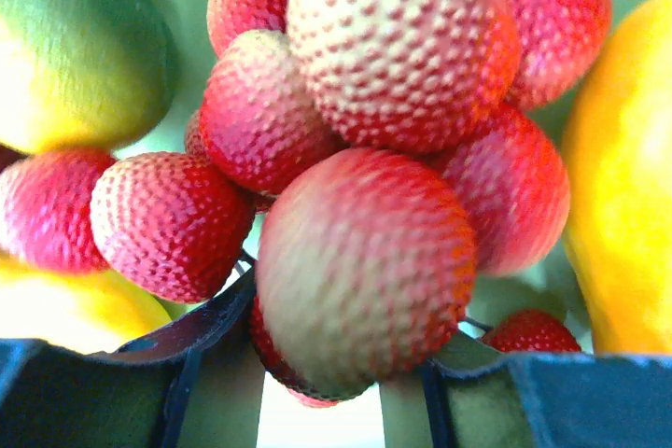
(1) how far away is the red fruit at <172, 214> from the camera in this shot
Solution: 3.7 in
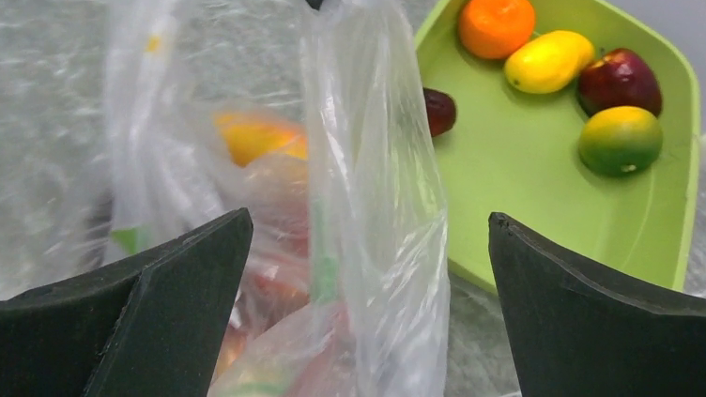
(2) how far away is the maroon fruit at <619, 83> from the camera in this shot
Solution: 16.8 in
